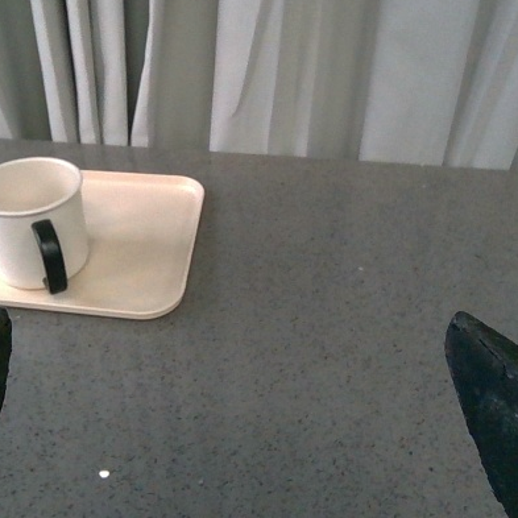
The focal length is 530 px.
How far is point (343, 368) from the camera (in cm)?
38.8
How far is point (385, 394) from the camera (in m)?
0.367
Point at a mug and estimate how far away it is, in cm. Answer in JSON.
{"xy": [32, 257], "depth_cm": 43.9}
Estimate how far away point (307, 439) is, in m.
0.339
